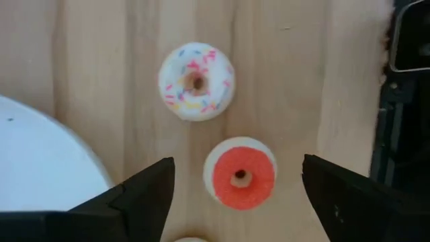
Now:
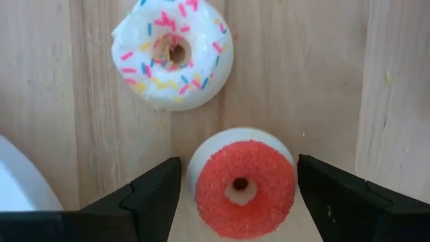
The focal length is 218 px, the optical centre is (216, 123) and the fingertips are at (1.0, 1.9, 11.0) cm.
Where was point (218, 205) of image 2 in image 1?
[226, 188]
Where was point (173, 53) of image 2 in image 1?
[196, 82]
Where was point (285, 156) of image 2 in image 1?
[269, 155]
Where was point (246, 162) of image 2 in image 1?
[244, 161]
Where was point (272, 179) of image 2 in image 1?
[261, 171]
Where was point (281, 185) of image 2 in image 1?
[266, 175]
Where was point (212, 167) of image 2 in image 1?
[222, 163]
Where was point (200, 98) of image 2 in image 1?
[214, 114]
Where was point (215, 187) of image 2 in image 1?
[224, 176]
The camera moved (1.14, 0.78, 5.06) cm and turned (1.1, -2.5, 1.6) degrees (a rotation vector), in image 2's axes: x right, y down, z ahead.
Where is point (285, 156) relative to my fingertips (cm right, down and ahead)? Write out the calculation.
Same point in image 1: (269, 155)
Lens distortion: small
With the camera's turn undone = (269, 155) rotated by (-1.1, 2.5, -1.6) degrees = (280, 158)
Parallax in x = 280 - 285 = -5 px, too small to triangulate
Depth ~ 9.3 cm
Right of the camera = (x - centre x) * depth / focal length = (285 - 216) * 9.3 / 218 = 2.9 cm
Down from the camera = (y - centre y) * depth / focal length = (156 - 123) * 9.3 / 218 = 1.4 cm
Offset = (right, down, depth) - fingertips = (2.9, 1.4, 9.3) - (1.0, 1.9, 11.0) = (1.9, -0.5, -1.7) cm
Between the fingers? maybe
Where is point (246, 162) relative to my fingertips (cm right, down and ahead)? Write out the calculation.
Same point in image 1: (244, 161)
Lens distortion: small
With the camera's turn undone = (244, 161) rotated by (-1.1, 2.5, -1.6) degrees = (255, 165)
Parallax in x = 255 - 246 = 9 px, too small to triangulate
Depth ~ 8.9 cm
Right of the camera = (x - centre x) * depth / focal length = (246 - 216) * 8.9 / 218 = 1.2 cm
Down from the camera = (y - centre y) * depth / focal length = (162 - 123) * 8.9 / 218 = 1.6 cm
Offset = (right, down, depth) - fingertips = (1.2, 1.6, 8.9) - (1.0, 1.9, 11.0) = (0.2, -0.3, -2.1) cm
Between the fingers? yes
